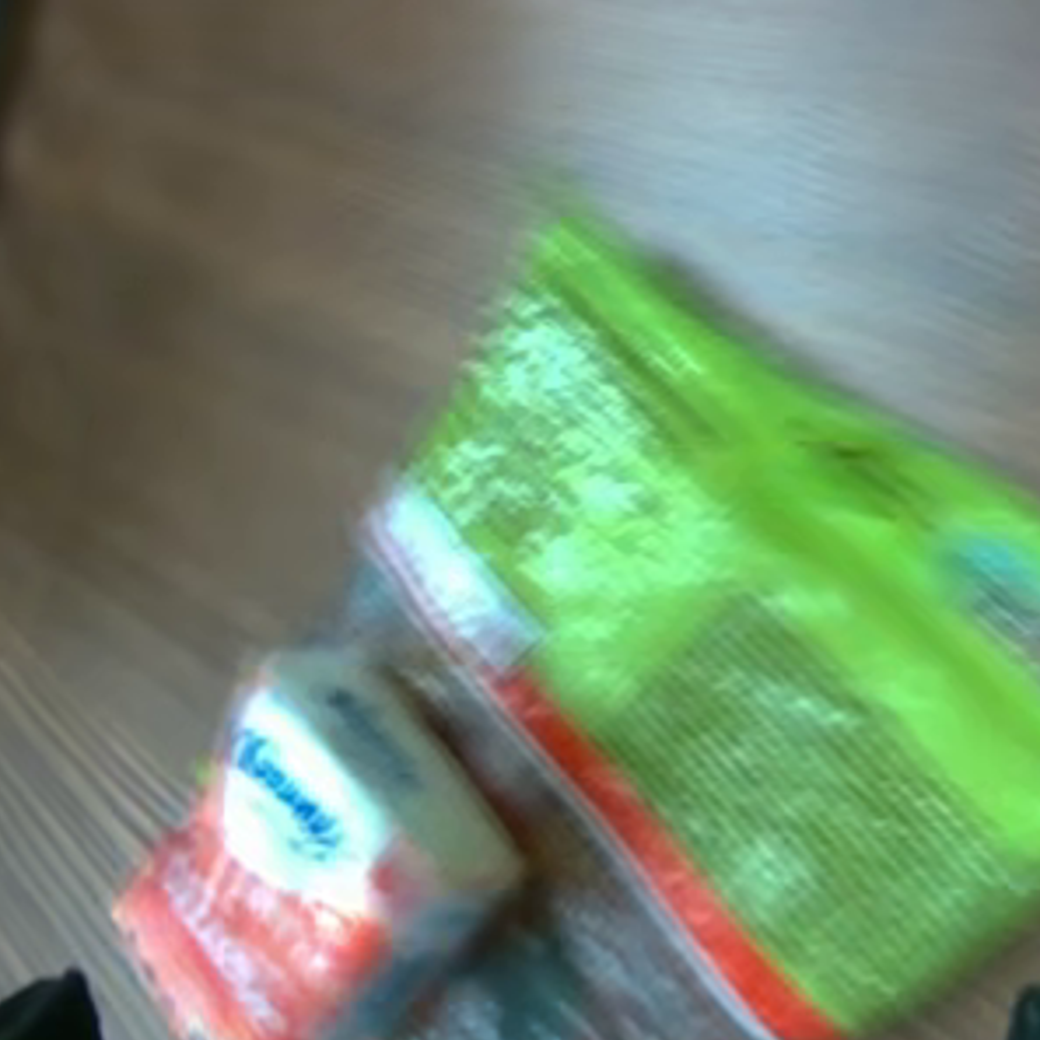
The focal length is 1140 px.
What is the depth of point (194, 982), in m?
0.202
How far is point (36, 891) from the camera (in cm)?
33.0
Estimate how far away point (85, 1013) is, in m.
0.094
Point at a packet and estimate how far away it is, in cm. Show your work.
Location: (306, 905)
Endpoints: (213, 782), (397, 1016)
Apparent span = sqrt((397 - 213)**2 + (1016 - 782)**2) = 298 px
Real span ~ 5.2 cm
Distance from the camera = focal length * real span / apparent span = 1140 * 5.2 / 298 = 19.9 cm
